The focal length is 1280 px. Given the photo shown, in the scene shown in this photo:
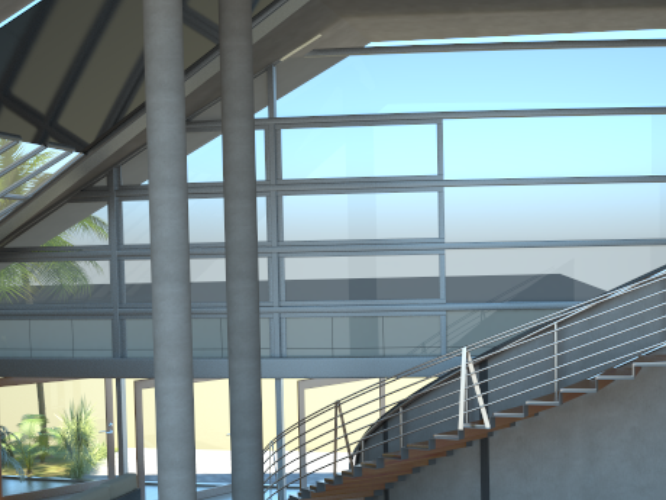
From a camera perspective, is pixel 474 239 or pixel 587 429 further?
pixel 474 239

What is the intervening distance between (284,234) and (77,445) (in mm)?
5285

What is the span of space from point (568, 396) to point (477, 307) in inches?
244

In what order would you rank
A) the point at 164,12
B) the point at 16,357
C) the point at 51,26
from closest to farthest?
the point at 164,12 → the point at 51,26 → the point at 16,357

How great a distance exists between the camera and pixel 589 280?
1828 centimetres

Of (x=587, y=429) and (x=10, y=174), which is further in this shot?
(x=10, y=174)

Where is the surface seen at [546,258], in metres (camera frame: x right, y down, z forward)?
(3.07, 0.12, 18.34)

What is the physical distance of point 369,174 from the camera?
1869cm

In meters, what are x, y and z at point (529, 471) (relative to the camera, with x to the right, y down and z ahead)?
(2.08, 2.35, 13.40)

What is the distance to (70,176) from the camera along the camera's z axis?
18621 mm

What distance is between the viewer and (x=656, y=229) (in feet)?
59.8

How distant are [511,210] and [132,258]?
226 inches

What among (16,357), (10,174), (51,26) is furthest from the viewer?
(16,357)

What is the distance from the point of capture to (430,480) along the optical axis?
14327 mm

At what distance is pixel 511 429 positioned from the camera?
13514 millimetres

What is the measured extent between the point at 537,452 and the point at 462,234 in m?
5.67

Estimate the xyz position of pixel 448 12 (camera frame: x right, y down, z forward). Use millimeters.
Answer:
(1626, -3323, 18270)

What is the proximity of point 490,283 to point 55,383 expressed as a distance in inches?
287

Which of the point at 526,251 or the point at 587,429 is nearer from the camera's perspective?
the point at 587,429

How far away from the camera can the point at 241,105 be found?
14952 mm

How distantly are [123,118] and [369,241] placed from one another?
3854 mm

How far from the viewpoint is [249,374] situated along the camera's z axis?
14915 millimetres

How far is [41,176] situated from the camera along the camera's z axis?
59.7ft
